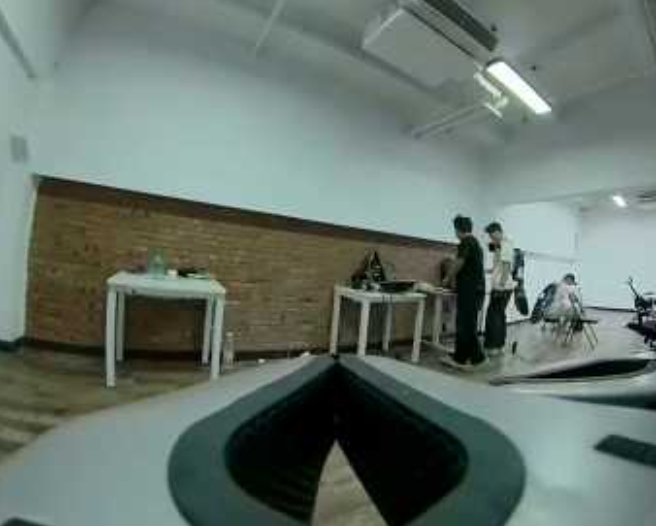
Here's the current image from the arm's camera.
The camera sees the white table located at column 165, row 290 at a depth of 185 cm.
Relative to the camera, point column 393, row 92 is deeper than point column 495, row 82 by 72 cm.
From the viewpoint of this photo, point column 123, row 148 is 199 cm away.
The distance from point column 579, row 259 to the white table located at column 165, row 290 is 763 cm.
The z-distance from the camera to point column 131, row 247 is 221 cm.
